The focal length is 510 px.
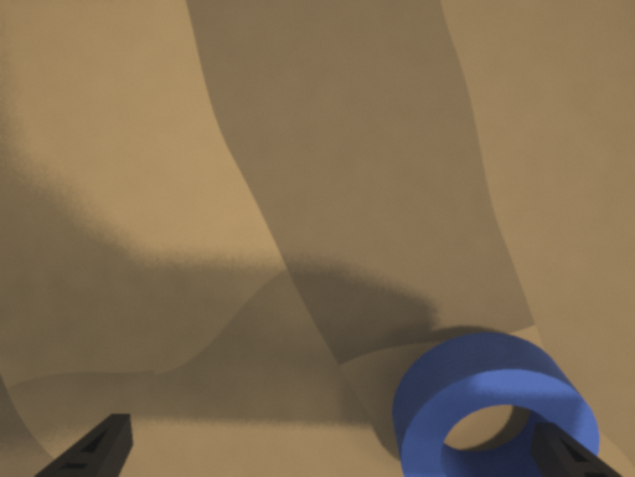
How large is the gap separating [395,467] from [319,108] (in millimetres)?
115

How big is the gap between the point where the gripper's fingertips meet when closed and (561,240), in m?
0.081

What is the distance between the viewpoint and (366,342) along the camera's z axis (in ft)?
0.492

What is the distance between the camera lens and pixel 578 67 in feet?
0.409

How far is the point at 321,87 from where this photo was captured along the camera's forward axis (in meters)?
0.127

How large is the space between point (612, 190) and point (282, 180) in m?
0.087

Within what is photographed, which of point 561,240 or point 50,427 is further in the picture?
point 50,427

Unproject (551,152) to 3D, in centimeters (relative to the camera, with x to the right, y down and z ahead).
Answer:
(6.0, -2.2, 13.1)

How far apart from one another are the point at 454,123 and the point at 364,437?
9.9 cm

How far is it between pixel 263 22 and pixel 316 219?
5.1cm

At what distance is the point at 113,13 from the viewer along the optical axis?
0.399 feet

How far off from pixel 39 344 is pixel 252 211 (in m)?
0.077

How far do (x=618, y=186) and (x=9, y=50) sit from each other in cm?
15.8

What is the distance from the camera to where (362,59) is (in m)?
0.124

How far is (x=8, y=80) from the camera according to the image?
0.127m

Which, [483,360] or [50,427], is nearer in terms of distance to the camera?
[483,360]

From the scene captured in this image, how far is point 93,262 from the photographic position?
142 millimetres

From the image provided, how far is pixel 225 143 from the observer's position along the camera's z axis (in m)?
0.131

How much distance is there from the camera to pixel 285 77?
4.96 inches

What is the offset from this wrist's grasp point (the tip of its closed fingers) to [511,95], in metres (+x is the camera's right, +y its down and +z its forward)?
(0.044, -0.088, -0.009)

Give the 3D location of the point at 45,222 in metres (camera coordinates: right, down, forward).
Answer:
(-0.074, -0.004, 0.139)

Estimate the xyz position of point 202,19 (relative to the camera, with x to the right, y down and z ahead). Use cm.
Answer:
(-2.7, -5.2, 12.2)

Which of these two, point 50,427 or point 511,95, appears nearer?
point 511,95

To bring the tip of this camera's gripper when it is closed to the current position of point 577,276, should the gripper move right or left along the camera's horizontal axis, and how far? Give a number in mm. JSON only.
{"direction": "right", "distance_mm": 68}
